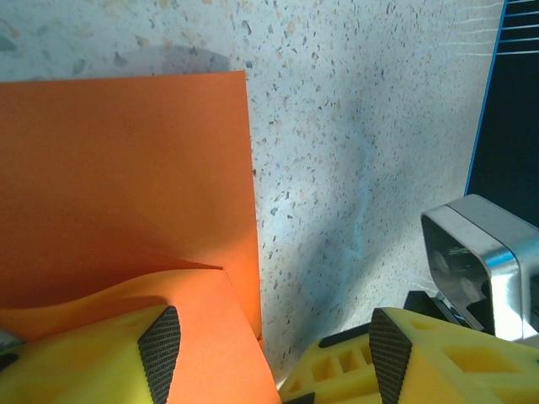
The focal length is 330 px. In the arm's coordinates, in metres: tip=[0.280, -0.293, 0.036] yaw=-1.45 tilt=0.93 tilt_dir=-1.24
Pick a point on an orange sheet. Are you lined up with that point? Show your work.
Orange sheet: pixel (126, 176)
Spot straight below the gripper: (222, 295)
Error right in the image ≈ -0.026 m
Error up in the image ≈ 0.043 m
Image right, in the arm's axes = (cos(yaw), sin(yaw)) = (cos(-1.45), sin(-1.45)) = (0.121, -0.993)
Image up, in the arm's axes = (-sin(yaw), cos(yaw)) = (0.993, 0.121)
Move = error right × image right + error up × image up = -0.026 × (0.121, -0.993) + 0.043 × (0.993, 0.121) = (0.040, 0.031) m
New position = tip + move = (0.280, -0.293) + (0.040, 0.031) = (0.320, -0.262) m
Length of the move = √(0.040² + 0.031²) = 0.051 m
Lined up (within 0.02 m)? 0.051 ≥ 0.02, so no
